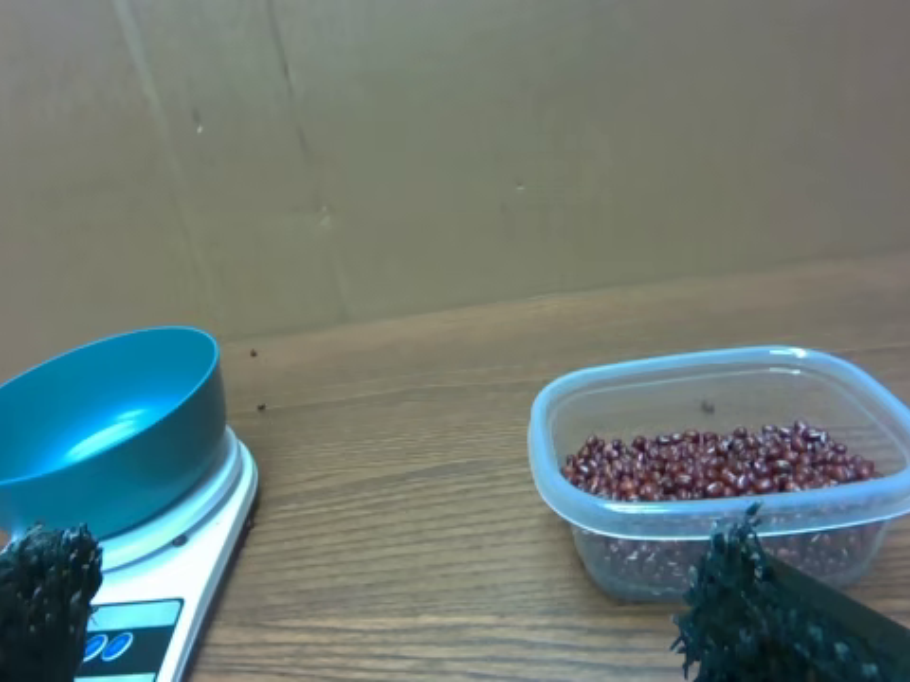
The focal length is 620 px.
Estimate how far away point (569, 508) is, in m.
0.254
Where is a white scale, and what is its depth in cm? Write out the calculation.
Position in the image: (167, 559)
Endpoints: (110, 537), (221, 583)
Size in pixels = √((221 − 110)² + (583 − 537)²) = 120 px
True size ≈ 6.7 cm
Distance from the camera = focal length × true size ÷ size in pixels = 620 × 6.7 ÷ 120 = 34.6 cm
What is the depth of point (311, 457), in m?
0.442
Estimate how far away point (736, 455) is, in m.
0.302
